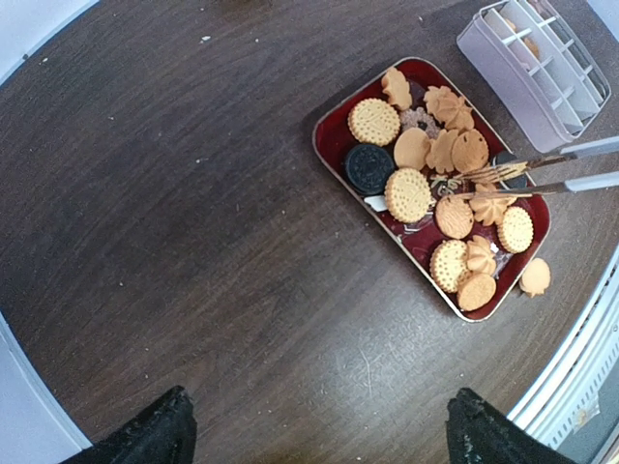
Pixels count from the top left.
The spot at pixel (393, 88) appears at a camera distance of 27.4 centimeters.
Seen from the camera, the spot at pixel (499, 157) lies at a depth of 28.4 centimeters.
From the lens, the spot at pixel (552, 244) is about 31.5 centimeters away.
